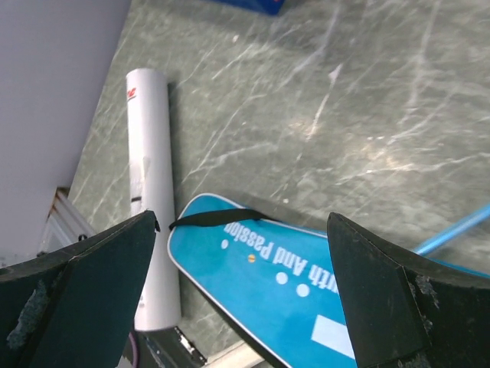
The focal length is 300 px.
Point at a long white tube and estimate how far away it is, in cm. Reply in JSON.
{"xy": [148, 129], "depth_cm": 45.7}
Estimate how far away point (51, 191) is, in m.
0.705
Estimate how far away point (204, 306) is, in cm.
43.1
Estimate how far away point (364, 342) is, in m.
0.101
